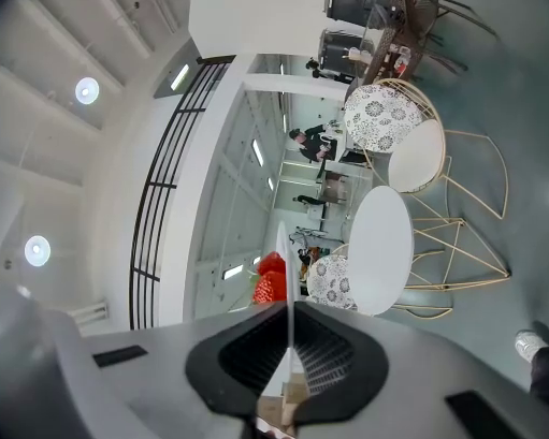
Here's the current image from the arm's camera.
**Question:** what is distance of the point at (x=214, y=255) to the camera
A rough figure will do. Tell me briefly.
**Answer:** The distance from the camera to the point at (x=214, y=255) is 10 feet.

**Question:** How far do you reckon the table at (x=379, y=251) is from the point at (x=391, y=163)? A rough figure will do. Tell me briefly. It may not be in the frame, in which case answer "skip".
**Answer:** Taking depth into account, the table at (x=379, y=251) and the point at (x=391, y=163) are 2 feet apart.

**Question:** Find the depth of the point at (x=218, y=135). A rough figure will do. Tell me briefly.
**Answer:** Looking through the camera, the point at (x=218, y=135) is about 7 feet away.

